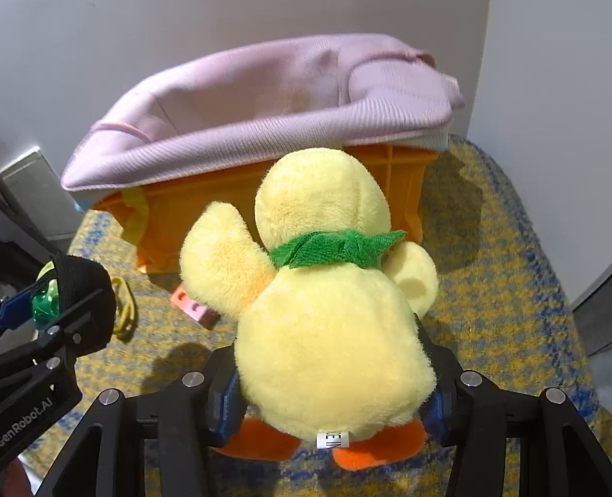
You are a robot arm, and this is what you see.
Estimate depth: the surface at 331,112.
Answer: 0.162 m
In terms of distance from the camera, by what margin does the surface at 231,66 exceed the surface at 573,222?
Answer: 0.071 m
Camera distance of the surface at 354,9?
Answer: 0.300 m
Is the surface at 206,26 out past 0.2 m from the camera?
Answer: Yes
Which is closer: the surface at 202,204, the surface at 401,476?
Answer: The surface at 401,476
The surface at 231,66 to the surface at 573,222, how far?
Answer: 0.391 m
